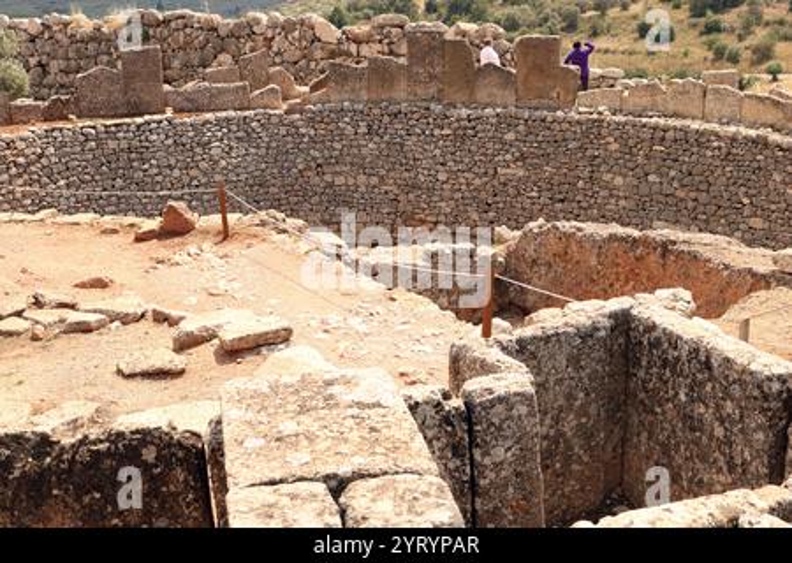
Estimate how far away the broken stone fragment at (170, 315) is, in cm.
1065.6
